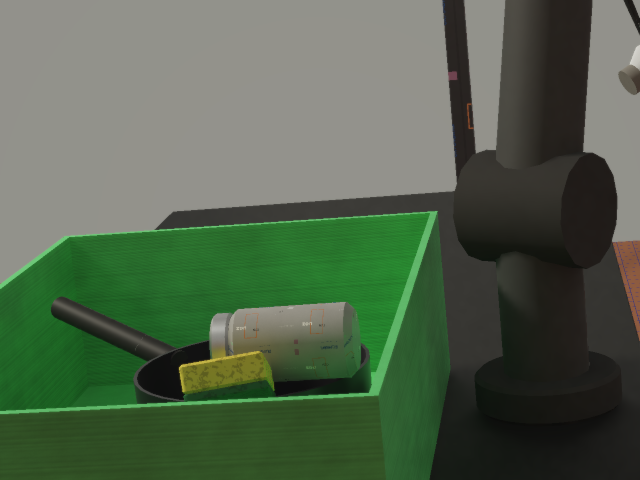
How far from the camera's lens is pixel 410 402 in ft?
4.065

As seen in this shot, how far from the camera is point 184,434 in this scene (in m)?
1.067

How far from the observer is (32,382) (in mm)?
1534

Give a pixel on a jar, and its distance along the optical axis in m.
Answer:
(293, 339), 1.238 m

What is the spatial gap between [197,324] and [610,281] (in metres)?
0.566

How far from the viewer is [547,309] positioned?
4.799 feet

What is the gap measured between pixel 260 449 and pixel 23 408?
1.657 ft

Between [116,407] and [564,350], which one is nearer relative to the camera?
[116,407]

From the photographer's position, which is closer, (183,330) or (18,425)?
(18,425)

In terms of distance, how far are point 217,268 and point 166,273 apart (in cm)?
5.6

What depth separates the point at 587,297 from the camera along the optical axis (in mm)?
1892

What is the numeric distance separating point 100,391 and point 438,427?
41.0 centimetres

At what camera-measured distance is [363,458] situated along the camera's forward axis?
1.053 m

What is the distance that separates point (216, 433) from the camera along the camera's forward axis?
1.064 m

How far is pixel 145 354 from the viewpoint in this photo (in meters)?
1.409

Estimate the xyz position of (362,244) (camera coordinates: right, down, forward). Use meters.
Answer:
(0.044, 0.005, 1.633)

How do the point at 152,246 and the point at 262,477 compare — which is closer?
the point at 262,477

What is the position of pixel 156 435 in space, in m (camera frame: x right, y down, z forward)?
(-0.111, 0.133, 1.070)
